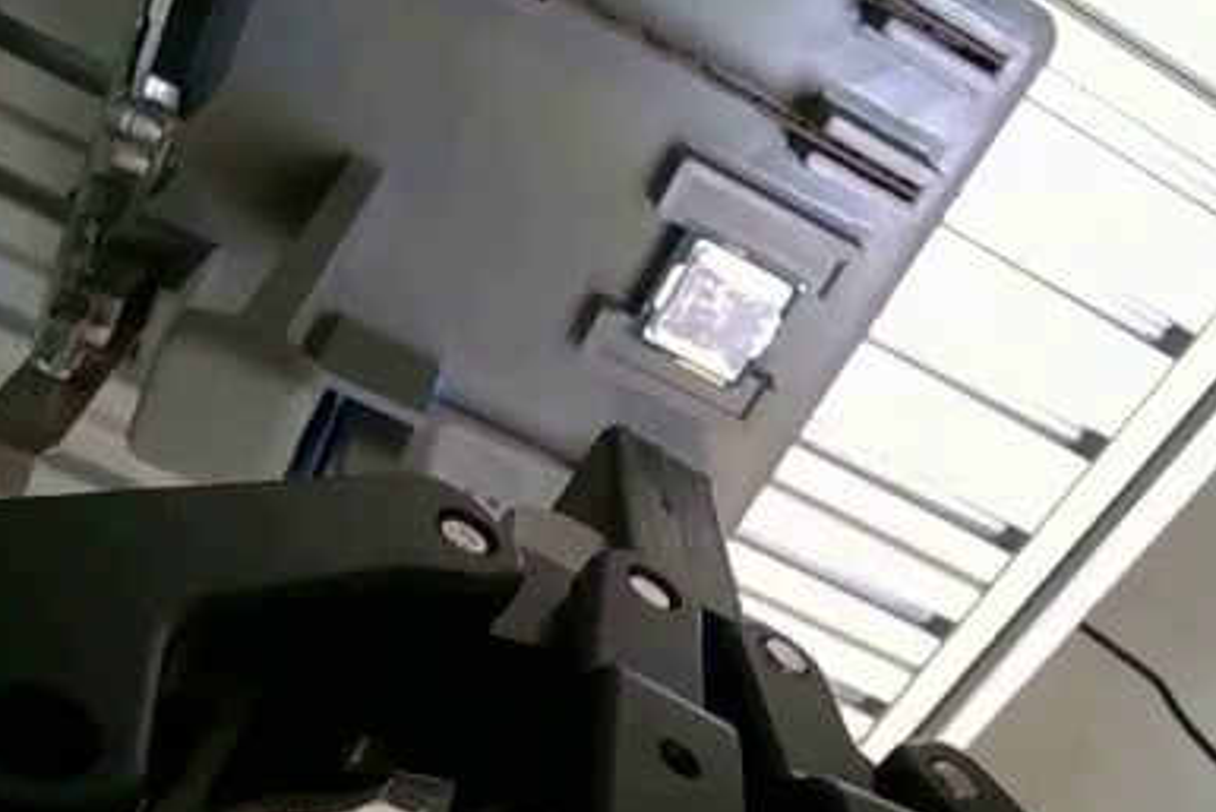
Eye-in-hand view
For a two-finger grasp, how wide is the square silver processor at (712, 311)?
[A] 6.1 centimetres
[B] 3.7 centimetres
B
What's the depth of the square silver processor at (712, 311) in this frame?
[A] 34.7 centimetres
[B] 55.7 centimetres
A
